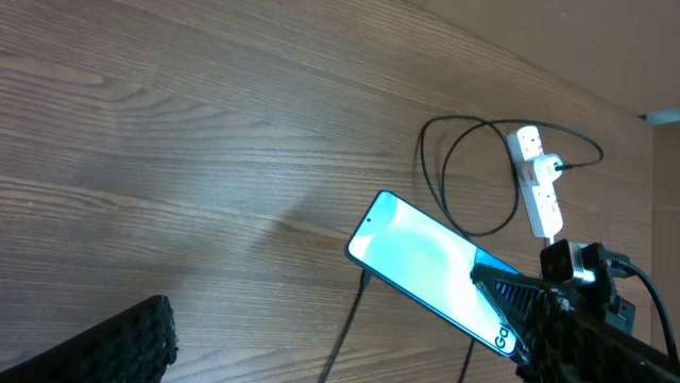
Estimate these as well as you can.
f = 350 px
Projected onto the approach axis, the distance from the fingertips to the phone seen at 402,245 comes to 17.4 centimetres.
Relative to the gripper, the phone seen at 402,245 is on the right.
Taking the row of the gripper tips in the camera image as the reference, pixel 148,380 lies below it.
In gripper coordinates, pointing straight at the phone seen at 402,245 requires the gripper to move down.
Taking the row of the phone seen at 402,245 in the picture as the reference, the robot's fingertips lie below it.
